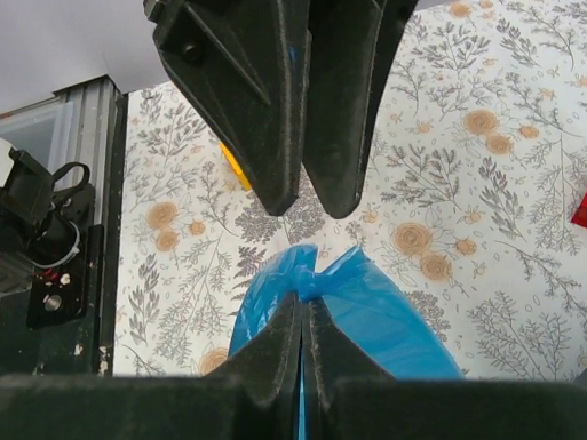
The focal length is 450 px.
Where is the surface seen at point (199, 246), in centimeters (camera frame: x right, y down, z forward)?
(-10.9, 3.1, 52.7)

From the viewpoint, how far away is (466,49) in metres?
0.614

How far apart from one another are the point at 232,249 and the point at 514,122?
0.363 m

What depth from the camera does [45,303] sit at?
0.521 meters

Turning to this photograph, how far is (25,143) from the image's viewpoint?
708 millimetres

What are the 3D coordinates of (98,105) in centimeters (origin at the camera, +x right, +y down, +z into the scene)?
(-30.6, -17.9, 72.3)

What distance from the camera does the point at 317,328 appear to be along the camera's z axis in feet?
0.345

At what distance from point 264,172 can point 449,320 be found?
1.080 feet

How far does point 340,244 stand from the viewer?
48.8 centimetres

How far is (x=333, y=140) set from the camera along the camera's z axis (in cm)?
17.8

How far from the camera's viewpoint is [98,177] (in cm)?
63.3

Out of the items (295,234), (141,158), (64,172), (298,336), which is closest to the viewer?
(298,336)

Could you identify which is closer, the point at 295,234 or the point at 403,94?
the point at 295,234

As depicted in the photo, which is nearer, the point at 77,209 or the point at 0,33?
the point at 77,209

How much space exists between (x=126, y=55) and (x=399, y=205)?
1.660ft

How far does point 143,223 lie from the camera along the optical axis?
1.849 feet

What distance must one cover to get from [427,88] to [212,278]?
1.202 feet

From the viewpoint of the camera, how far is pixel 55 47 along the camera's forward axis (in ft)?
2.276

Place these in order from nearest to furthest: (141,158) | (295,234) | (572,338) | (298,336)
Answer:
1. (298,336)
2. (572,338)
3. (295,234)
4. (141,158)

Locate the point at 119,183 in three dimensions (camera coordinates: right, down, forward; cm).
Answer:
(-23.5, -4.9, 61.6)

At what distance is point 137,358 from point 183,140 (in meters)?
0.305

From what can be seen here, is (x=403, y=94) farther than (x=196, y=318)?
Yes

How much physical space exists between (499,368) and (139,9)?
663 mm
